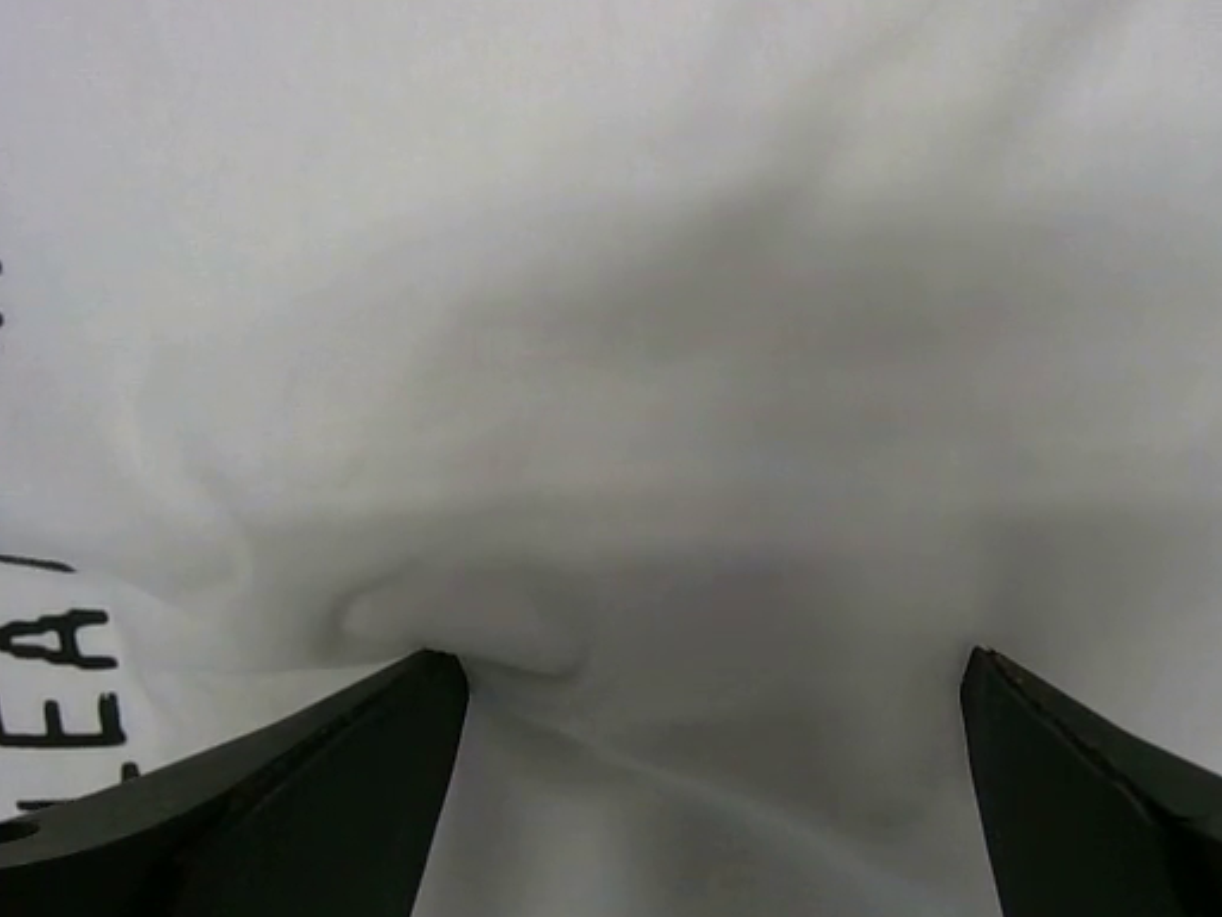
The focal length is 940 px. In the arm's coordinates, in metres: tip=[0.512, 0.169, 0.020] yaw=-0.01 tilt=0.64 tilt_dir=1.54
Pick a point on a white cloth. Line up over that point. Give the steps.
White cloth: at (706, 358)
Going straight down, the gripper lands at: (711, 673)
Offset right in the picture: about 0.000 m
Offset up in the picture: about 0.049 m
Picture right, in the arm's axes = (cos(yaw), sin(yaw)) = (cos(-0.01), sin(-0.01)) = (1.000, -0.010)
Picture up, in the arm's axes = (-sin(yaw), cos(yaw)) = (0.010, 1.000)
Move = offset right * picture right + offset up * picture up = 0.000 * (1.000, -0.010) + 0.049 * (0.010, 1.000) = (0.000, 0.049) m
New position = tip + move = (0.512, 0.169) + (0.000, 0.049) = (0.512, 0.218) m
Length of the move = sqrt(0.000^2 + 0.049^2) = 0.049 m
Lined up to begin with (within 0.02 m)? 0.049 >= 0.02, so no
